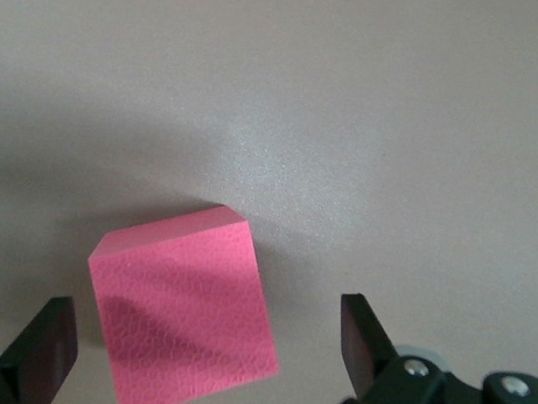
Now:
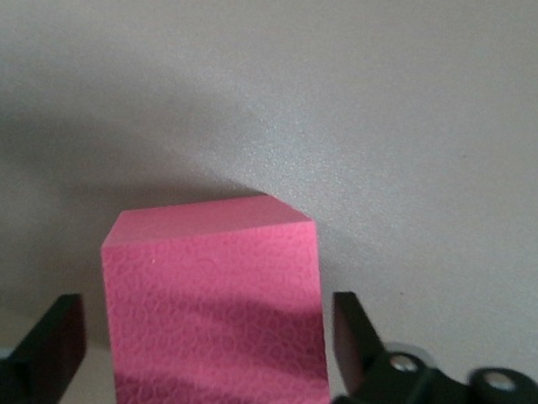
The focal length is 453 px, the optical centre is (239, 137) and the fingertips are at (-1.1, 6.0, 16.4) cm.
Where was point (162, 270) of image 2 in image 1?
[135, 271]
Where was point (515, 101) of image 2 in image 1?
[421, 104]
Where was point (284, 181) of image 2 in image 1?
[236, 193]
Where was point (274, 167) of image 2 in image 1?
[227, 182]
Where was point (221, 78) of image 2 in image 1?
[175, 115]
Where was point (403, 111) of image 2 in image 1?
[328, 123]
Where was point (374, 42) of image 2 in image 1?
[298, 70]
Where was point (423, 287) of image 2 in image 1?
[363, 266]
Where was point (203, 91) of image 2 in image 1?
[162, 128]
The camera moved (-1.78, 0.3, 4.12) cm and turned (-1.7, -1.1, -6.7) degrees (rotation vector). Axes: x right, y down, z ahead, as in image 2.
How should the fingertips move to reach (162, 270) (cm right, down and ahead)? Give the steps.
Same point in image 1: (135, 271)
Lens distortion: small
Without the rotation = (135, 271) rotated by (1.7, 1.1, 6.7) degrees = (131, 244)
Shift in x = 131 - 162 = -31 px
Pixels from centre = 131 - 239 = -108 px
Depth = (focal length * move right - pixels from centre * move ahead) / shift = (453 * (-1.78) - (-108) * 4.12) / (-31) = (-806.34 - (-444.96)) / (-31) = -361.38 / (-31) = 11.7 cm
Right of the camera = (x - centre x) * depth / focal length = (162 - 239) * 11.7 / 453 = -2.0 cm
Down from the camera = (y - centre y) * depth / focal length = (270 - 137) * 11.7 / 453 = 3.4 cm
Offset = (right, down, depth) - fingertips = (-2.0, 3.4, 11.7) - (-1.1, 6.0, 16.4) = (-0.9, -2.6, -4.7) cm
Is that point where the fingertips would close? no
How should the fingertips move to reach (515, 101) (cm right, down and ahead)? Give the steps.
Same point in image 1: (421, 104)
Lens distortion: small
Without the rotation = (421, 104) rotated by (1.7, 1.1, 6.7) degrees = (435, 112)
Shift in x = 435 - 515 = -80 px
Pixels from centre = 435 - 239 = 196 px
Depth = (focal length * move right - pixels from centre * move ahead) / shift = (453 * (-1.78) - 196 * 4.12) / (-80) = (-806.34 - 807.52) / (-80) = -1613.86 / (-80) = 20.2 cm
Right of the camera ≈ 12.5 cm
Down from the camera ≈ -1.6 cm
Offset = (right, down, depth) - fingertips = (12.5, -1.6, 20.2) - (-1.1, 6.0, 16.4) = (13.6, -7.6, 3.8) cm
Is that point where the fingertips would close? no
